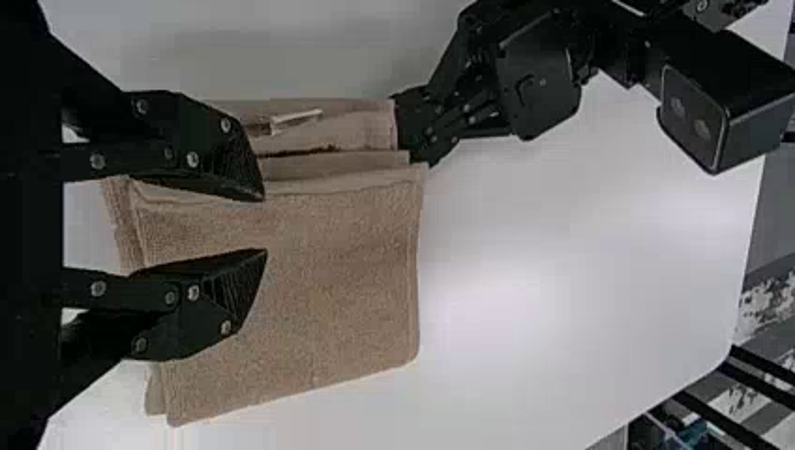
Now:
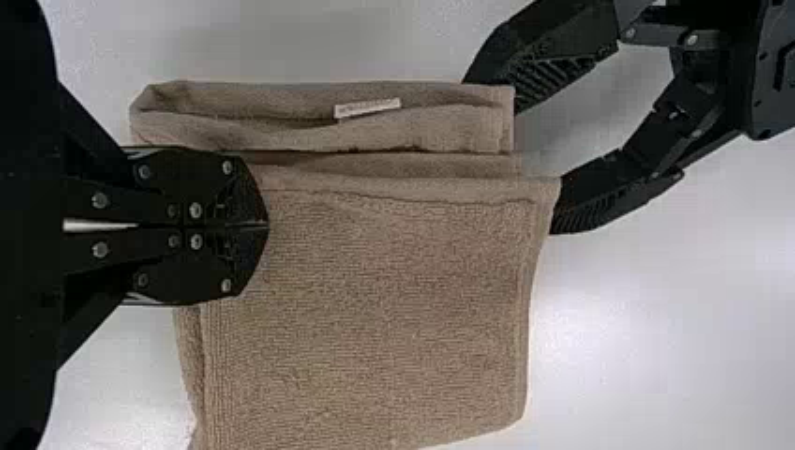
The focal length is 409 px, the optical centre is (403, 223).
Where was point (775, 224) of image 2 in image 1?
[616, 183]
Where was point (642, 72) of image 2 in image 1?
hidden
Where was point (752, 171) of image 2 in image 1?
[596, 143]
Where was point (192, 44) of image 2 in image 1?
[129, 46]
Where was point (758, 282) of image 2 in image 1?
[608, 229]
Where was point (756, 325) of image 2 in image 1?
[609, 263]
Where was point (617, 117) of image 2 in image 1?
hidden
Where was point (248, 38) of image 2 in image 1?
[178, 41]
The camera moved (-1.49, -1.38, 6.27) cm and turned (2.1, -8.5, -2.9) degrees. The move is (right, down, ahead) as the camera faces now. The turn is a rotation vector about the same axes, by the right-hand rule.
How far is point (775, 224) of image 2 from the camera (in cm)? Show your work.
Match in image 1: (616, 183)
Lens distortion: small
Corrected for the turn = (616, 183) rotated by (-2.1, 8.5, 2.9) degrees = (701, 208)
Parallax in x = 701 - 775 = -74 px
Pixels from centre = 701 - 403 = 298 px
Depth = (focal length × move right - pixels from centre × move ahead) / parallax = (409 × (-1.49) - 298 × 6.27) / (-74) = (-609.41 - 1868.46) / (-74) = -2477.87 / (-74) = 33.5 cm
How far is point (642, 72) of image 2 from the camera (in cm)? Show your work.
Match in image 1: hidden, so can't triangulate
Depth by eye ≈ 26.1 cm
